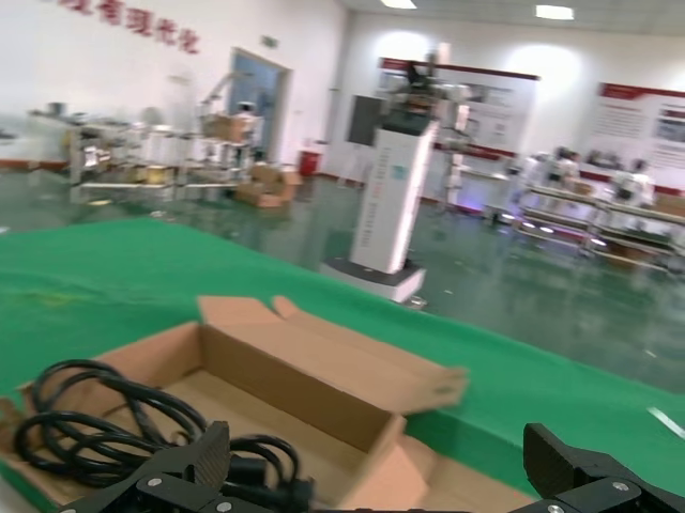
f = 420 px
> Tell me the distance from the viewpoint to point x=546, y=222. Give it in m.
5.842 m
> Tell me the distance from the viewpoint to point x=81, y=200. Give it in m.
3.972 m
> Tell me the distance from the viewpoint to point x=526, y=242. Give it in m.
5.622 m
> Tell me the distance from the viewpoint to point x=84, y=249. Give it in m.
0.721 m
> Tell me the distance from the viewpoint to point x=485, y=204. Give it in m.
6.243 m
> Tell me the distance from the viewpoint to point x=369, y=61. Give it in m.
6.699 m
